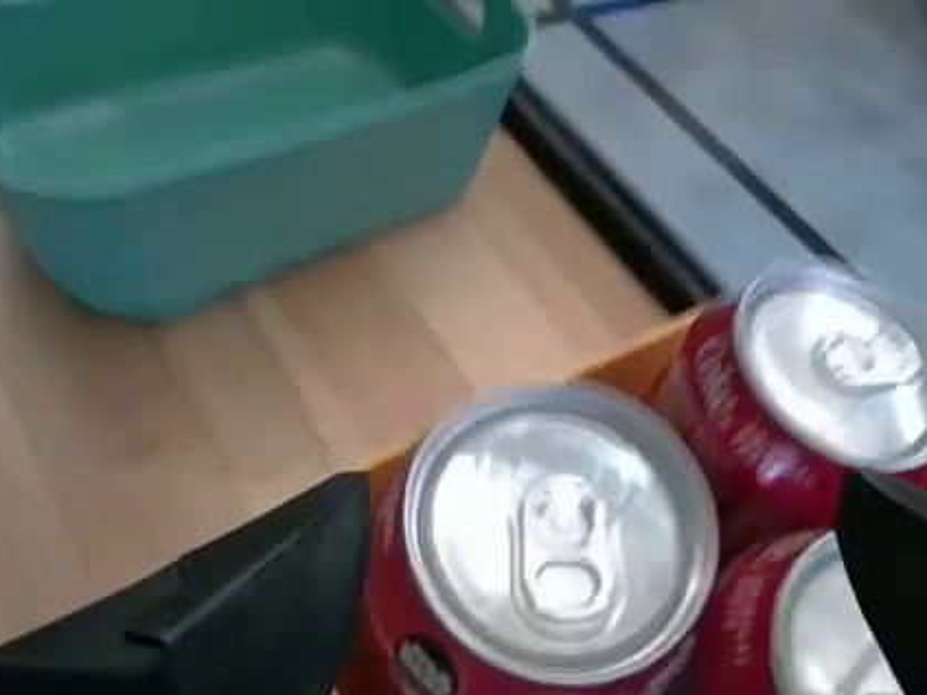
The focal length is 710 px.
The red can at pixel (x=542, y=549) sits 0.018 m from the gripper's fingertips.
